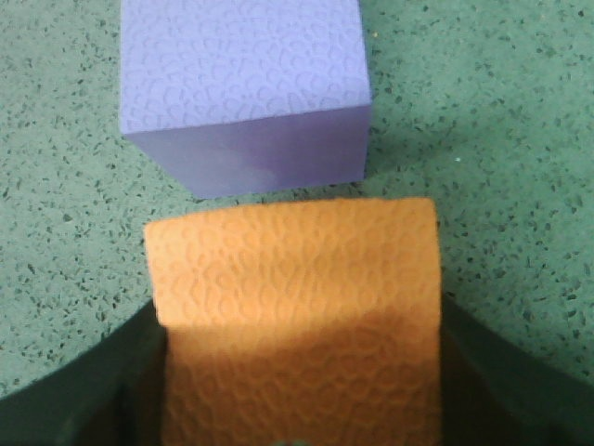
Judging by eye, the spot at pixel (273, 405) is 9cm from the camera.
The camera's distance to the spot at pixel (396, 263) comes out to 9cm.
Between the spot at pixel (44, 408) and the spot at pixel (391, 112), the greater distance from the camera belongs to the spot at pixel (391, 112).
